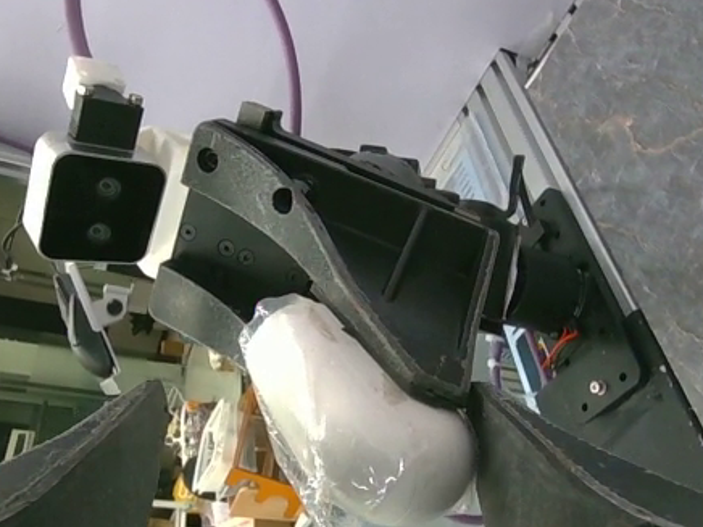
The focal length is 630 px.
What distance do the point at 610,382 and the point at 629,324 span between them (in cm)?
4.3

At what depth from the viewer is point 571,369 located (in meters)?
0.478

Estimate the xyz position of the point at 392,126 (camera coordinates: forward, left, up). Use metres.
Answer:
(0.756, -0.047, 0.160)

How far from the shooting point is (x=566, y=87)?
1.885 feet

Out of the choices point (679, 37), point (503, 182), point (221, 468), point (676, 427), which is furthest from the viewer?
point (221, 468)

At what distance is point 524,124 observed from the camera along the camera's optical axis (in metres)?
0.619

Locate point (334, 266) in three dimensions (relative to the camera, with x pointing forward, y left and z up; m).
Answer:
(0.163, 0.005, -0.001)

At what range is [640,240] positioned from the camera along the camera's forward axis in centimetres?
45.6

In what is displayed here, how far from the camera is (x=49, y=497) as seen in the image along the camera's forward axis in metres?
0.081

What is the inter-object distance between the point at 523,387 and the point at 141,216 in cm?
39.7

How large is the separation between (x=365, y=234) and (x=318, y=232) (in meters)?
0.032

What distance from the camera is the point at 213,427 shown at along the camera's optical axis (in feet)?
8.864

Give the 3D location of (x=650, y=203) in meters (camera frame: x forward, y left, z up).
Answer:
(0.456, -0.211, 0.042)

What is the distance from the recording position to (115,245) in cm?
23.7

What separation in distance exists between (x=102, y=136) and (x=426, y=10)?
1.651 feet

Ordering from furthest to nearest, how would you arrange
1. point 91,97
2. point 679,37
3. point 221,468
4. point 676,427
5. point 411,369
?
point 221,468
point 679,37
point 676,427
point 91,97
point 411,369

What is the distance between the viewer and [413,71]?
70.4 centimetres

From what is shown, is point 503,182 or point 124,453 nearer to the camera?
point 124,453

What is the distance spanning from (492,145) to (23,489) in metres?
0.631

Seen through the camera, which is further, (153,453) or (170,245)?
(170,245)

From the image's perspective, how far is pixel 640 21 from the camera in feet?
1.665

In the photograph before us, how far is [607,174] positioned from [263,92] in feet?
1.229

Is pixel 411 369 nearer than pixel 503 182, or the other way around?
pixel 411 369
